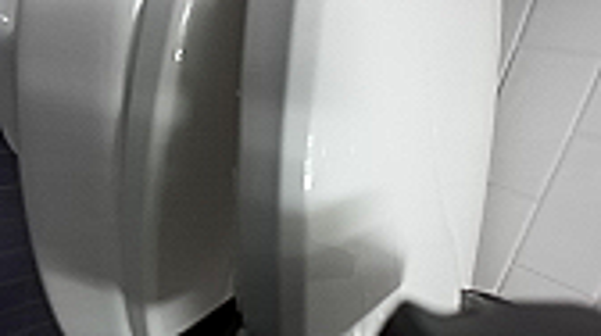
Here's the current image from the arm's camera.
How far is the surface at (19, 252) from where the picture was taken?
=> 476 millimetres
